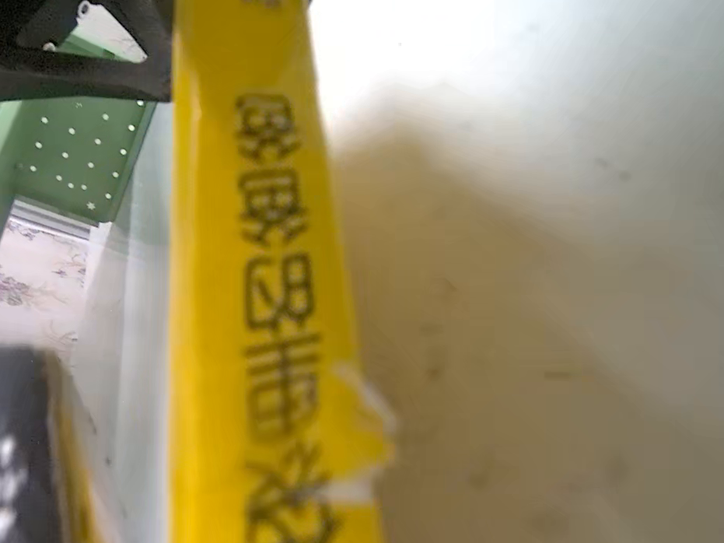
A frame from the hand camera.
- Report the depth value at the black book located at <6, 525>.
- 1.8 inches
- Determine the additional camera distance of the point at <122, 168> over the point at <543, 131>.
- 18.2 inches
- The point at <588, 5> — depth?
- 4.5 inches
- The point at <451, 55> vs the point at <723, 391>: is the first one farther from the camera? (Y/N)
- Y
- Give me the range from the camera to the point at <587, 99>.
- 4.2 inches
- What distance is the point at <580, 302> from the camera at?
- 3.8 inches
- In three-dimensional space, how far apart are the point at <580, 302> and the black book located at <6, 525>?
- 3.5 inches
